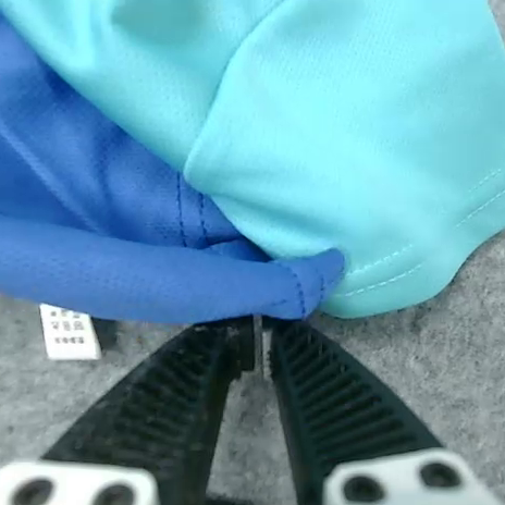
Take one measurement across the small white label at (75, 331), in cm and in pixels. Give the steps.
Real span ≈ 1.3 cm
Edges: (42, 331), (95, 331)
Span in the image = 95 - 42 = 53 px
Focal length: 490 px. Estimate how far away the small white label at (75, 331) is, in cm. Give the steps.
Distance from the camera = focal length · real span / span in the image = 490 · 1.3 / 53 = 12.0 cm
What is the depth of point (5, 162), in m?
0.12
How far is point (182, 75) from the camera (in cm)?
11.1
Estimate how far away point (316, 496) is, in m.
0.08
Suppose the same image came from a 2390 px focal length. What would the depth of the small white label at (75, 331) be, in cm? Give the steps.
Distance from the camera = focal length · real span / span in the image = 2390 · 1.3 / 53 = 58.6 cm
